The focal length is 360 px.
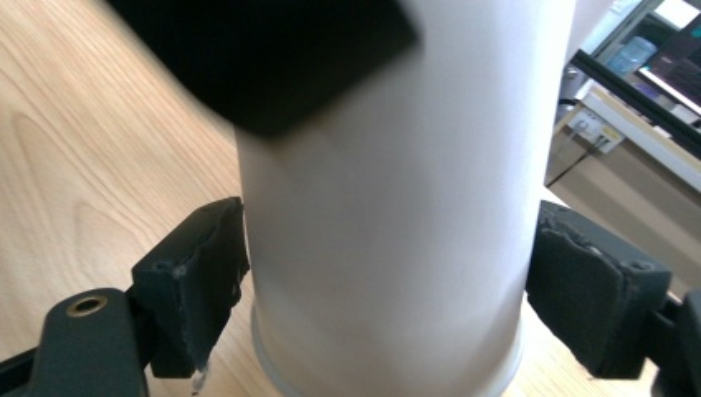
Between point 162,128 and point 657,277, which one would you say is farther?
point 162,128

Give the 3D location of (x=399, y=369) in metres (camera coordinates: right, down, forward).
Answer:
(0.009, 0.032, 0.068)

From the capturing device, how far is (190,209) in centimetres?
17.3

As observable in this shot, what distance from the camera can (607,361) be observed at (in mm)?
66

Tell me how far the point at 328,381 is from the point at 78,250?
11.7 cm

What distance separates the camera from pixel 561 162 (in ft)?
4.500

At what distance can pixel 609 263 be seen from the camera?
0.208 ft

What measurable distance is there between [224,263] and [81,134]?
5.82 inches

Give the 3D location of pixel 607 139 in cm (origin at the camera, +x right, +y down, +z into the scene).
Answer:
(92.1, -20.8, 127.2)

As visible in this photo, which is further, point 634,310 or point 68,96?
point 68,96

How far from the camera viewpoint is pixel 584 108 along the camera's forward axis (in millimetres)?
1290

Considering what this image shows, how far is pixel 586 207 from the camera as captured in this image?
1.367 meters

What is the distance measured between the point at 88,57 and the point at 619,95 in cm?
114.6

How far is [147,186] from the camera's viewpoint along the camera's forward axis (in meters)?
0.171

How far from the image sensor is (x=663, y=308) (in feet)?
0.201

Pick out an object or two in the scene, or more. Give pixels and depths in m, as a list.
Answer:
- cup wall (381, 240): 0.054 m

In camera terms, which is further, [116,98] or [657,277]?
[116,98]

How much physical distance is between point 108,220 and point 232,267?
0.103 metres
